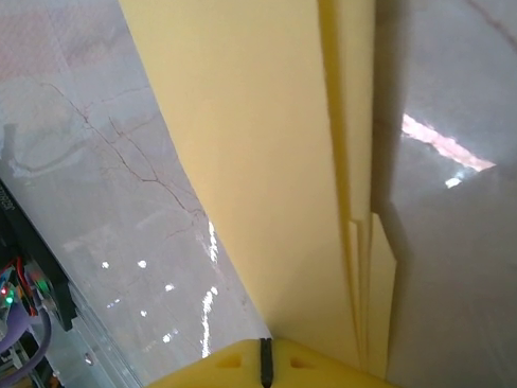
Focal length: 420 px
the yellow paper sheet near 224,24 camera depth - 6 cm
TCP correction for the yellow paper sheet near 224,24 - 1 cm to the left; 7 cm up
